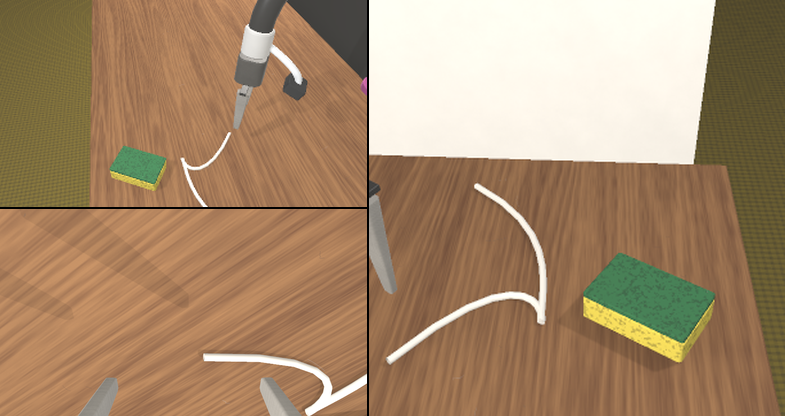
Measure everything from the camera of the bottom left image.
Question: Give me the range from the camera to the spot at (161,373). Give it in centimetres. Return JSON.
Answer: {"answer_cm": 18.6}

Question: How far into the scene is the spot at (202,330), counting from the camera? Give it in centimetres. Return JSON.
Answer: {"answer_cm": 17.2}

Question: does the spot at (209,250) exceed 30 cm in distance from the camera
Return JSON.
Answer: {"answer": false}

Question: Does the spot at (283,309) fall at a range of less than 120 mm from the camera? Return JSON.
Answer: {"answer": false}

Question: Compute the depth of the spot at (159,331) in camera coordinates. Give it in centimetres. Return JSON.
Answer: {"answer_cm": 16.9}

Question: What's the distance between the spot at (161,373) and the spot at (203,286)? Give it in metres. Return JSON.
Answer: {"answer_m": 0.089}

